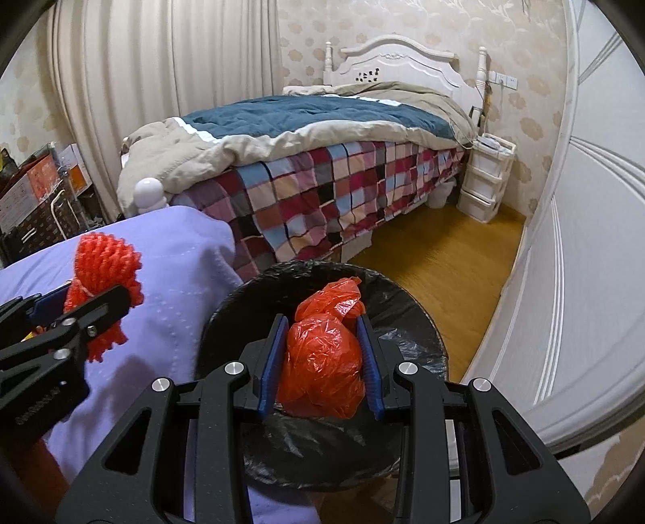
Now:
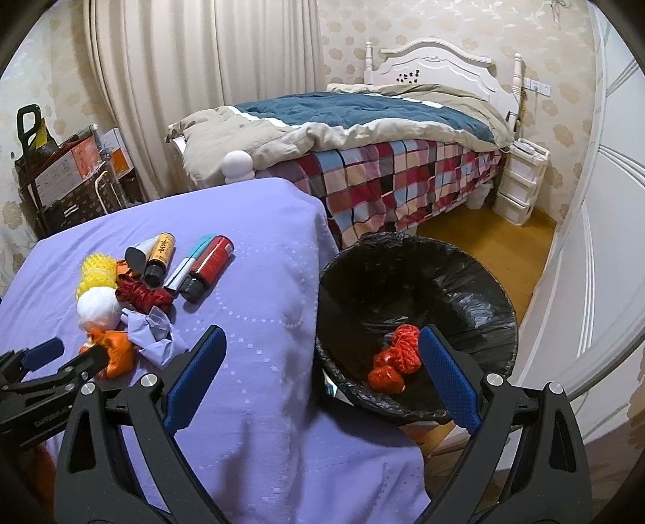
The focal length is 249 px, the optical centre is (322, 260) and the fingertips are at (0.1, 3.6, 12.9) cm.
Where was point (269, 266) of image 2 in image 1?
[134, 322]
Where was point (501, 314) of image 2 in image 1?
[429, 358]
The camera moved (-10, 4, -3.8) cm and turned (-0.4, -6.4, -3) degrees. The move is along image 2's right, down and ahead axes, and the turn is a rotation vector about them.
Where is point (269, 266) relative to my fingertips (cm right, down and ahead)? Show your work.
Same point in image 1: (134, 322)
Lens distortion: too large to triangulate
Depth by eye ≈ 22.8 cm
Right of the camera ≈ -5.0 cm
Down from the camera ≈ 0.6 cm
From the fingertips = (right, down, depth) − fingertips = (-5.0, 0.6, 22.8) − (0.1, 3.6, 12.9) = (-5.1, -3.0, 9.9) cm
Between the fingers? no
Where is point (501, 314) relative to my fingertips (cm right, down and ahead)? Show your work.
Same point in image 1: (429, 358)
Lens distortion: large, but it has little effect on this depth
Corrected for the turn = (429, 358) rotated by (0.4, 6.4, 3) degrees = (458, 368)
Shift in y = 368 − 314 = 54 px
Pixels from centre = 368 − 260 = 108 px
Depth = (focal length × move down − pixels from centre × move ahead) ÷ shift = (249 × 4 − 108 × (-3.8)) ÷ 54 = (996 − (-410.4)) ÷ 54 = 1406.4 ÷ 54 = 26.0 cm
Right of the camera ≈ 23.6 cm
Down from the camera ≈ 7.2 cm
From the fingertips = (right, down, depth) − fingertips = (23.6, 7.2, 26.0) − (0.1, 3.6, 12.9) = (23.5, 3.6, 13.1) cm
Between the fingers? no
